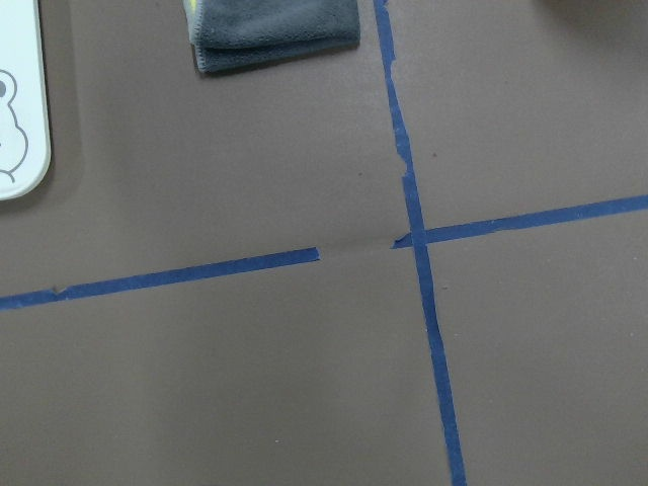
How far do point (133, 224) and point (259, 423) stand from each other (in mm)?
170

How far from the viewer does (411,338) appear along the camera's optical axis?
1.072 feet

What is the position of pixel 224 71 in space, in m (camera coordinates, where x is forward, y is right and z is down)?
(0.351, -0.076, -0.127)

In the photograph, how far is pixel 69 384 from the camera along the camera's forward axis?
0.336 m

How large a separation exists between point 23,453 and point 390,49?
39.5 cm

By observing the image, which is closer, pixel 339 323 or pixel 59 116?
pixel 339 323

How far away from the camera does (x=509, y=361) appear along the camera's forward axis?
12.68 inches

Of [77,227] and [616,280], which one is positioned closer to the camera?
[616,280]

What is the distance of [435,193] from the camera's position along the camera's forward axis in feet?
1.098

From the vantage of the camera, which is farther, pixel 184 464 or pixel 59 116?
pixel 59 116

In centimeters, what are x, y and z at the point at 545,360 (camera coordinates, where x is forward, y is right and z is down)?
(32.1, 15.1, 8.2)

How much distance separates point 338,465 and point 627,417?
0.198 m

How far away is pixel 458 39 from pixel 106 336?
335mm

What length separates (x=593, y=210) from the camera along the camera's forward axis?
0.328 m

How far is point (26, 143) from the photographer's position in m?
0.351

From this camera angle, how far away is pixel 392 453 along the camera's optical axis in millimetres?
321

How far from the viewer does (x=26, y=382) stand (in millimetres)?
338

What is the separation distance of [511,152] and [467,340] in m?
0.137

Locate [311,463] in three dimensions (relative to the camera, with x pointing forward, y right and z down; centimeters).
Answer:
(32.3, -1.0, 15.3)

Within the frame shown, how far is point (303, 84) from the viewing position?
34.7cm

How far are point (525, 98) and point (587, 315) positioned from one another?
0.159m
